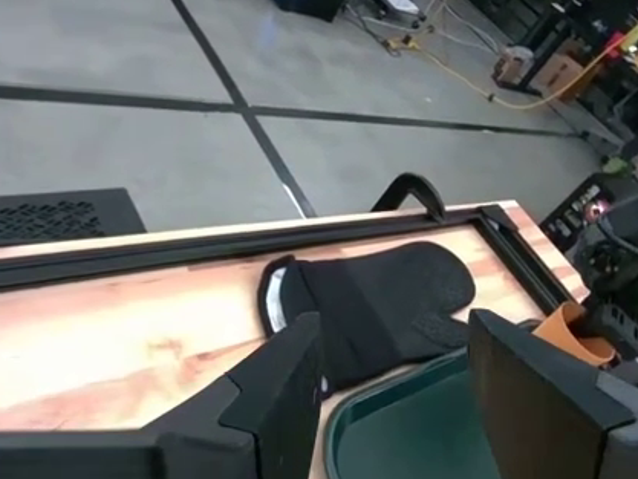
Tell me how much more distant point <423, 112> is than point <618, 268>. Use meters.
2.872 meters

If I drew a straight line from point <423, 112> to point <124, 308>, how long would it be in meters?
3.191 meters

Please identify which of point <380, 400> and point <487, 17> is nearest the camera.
Point <380, 400>

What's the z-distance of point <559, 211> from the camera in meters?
2.760 meters

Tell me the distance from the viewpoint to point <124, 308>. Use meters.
0.439 meters

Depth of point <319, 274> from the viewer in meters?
0.544 meters

